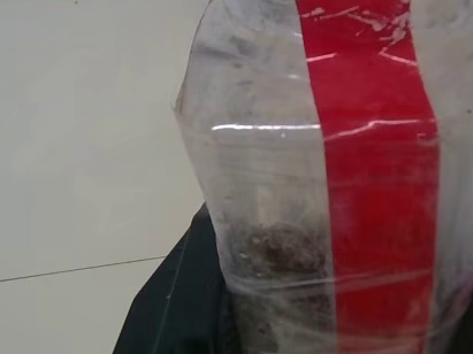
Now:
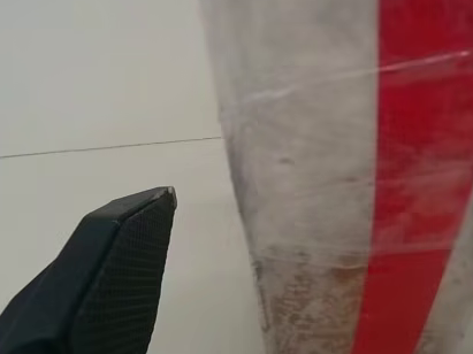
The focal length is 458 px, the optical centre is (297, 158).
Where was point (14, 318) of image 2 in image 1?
on the gripper
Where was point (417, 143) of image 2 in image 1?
moved
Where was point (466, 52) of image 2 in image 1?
moved
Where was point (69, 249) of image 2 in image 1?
on the gripper
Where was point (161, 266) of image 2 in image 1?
on the gripper
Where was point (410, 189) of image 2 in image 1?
moved
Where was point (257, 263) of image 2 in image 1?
moved
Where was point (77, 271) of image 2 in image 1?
on the gripper
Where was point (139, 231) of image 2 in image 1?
on the gripper
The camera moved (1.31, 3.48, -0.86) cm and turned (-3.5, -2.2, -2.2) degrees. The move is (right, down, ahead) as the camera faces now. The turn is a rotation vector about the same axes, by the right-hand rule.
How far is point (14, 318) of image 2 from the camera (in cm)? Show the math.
Same point in image 1: it moves with the camera, so can't triangulate
Estimated depth ≈ 5.7 cm
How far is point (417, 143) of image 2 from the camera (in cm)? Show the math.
Same point in image 1: it moved, so can't triangulate
Estimated depth ≈ 5.9 cm
